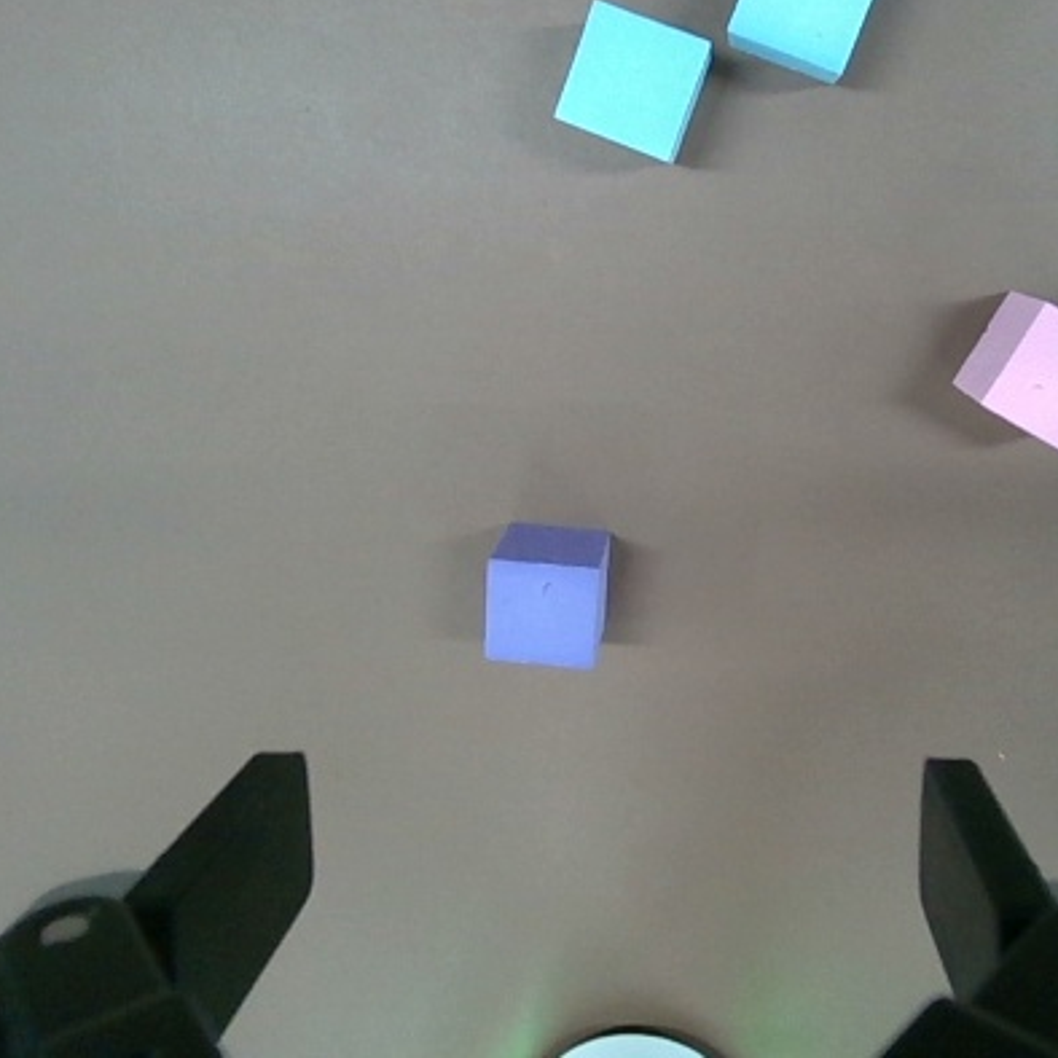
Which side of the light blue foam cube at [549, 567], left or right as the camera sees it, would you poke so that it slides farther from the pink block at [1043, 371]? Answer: Right
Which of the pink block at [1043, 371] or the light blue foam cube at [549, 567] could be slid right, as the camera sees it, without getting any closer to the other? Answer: The pink block
